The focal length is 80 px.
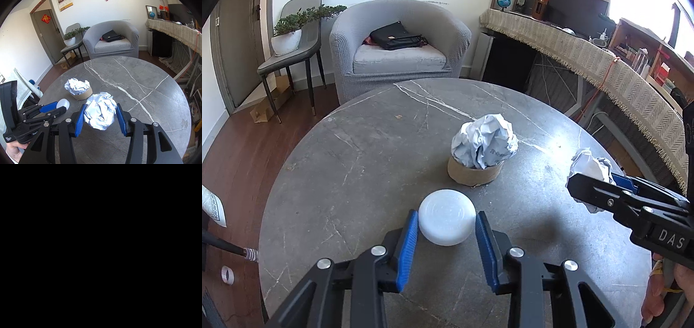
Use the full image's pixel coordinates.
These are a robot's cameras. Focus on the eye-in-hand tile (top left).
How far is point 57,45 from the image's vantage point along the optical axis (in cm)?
201.7

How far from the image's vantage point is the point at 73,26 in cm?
113.4

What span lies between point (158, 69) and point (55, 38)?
280.3 centimetres

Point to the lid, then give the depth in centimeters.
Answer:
(64,103), 17.9 centimeters

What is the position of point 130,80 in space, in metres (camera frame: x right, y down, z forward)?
(0.079, -0.011, 0.198)

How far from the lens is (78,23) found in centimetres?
111.4

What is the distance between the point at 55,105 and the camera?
18.1cm

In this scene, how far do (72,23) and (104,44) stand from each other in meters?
0.97

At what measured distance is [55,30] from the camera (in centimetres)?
177.3

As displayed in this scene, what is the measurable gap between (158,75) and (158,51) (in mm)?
1322

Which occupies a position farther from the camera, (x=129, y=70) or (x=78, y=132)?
(x=129, y=70)

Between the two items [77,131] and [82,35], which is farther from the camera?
[82,35]

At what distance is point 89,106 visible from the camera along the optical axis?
9.6 centimetres

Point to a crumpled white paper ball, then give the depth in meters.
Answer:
(101, 113), 0.092 meters

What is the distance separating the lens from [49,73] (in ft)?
5.78

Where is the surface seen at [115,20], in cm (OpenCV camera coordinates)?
(25.9, -117.1, 101.4)

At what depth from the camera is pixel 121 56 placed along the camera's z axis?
0.979 feet

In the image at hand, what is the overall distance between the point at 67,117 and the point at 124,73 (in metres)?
0.20

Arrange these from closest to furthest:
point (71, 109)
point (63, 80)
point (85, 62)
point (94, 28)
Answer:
point (71, 109) < point (63, 80) < point (85, 62) < point (94, 28)
